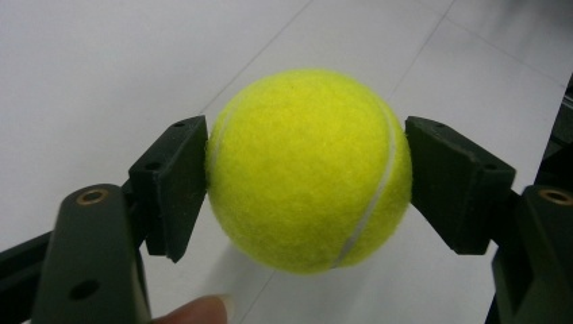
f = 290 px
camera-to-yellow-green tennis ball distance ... 8.3cm.
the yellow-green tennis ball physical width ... 6.8cm.
